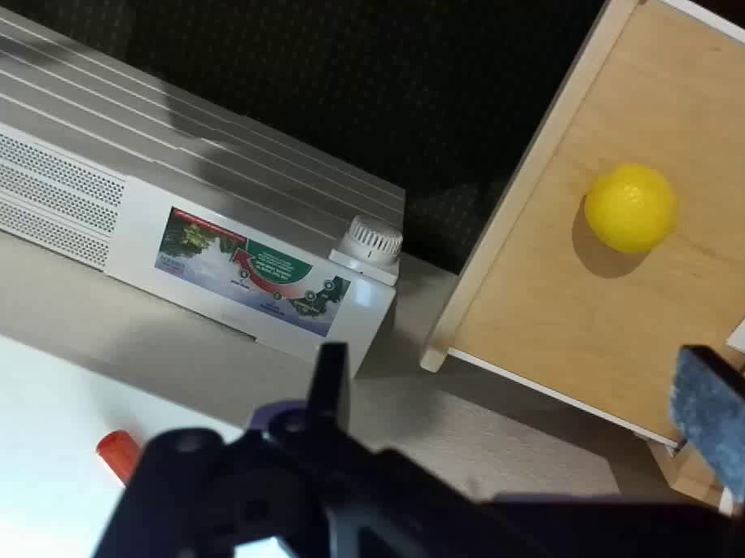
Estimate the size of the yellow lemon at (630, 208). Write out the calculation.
True size: about 6.8 cm
Endpoints: (600, 239), (663, 176)
Apparent size = sqrt((663 - 600)^2 + (239 - 176)^2) = 89 px
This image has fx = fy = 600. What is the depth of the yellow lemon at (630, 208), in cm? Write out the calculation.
Depth = focal length * true size / apparent size = 600 * 6.8 / 89 = 45.8 cm
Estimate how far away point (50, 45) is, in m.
0.925
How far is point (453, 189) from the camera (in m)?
1.223
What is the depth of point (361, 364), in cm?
75.9
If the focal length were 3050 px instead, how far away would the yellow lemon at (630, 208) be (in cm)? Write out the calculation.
Depth = focal length * true size / apparent size = 3050 * 6.8 / 89 = 233.0 cm
